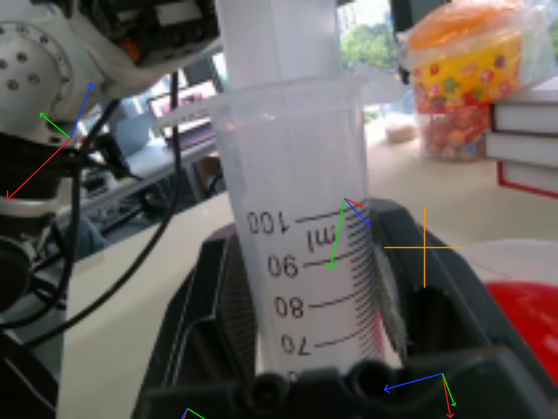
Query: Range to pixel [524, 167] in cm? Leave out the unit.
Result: 36.4
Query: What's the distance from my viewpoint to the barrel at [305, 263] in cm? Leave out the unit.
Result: 7.3
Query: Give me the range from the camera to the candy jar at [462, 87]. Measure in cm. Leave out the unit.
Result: 43.2
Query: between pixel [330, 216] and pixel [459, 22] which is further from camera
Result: pixel [459, 22]
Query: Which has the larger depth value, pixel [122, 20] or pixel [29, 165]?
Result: pixel [29, 165]
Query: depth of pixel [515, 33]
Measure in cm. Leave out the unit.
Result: 39.2
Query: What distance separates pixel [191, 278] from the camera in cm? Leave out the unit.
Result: 7.1
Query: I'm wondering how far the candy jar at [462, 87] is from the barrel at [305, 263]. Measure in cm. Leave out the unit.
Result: 45.8
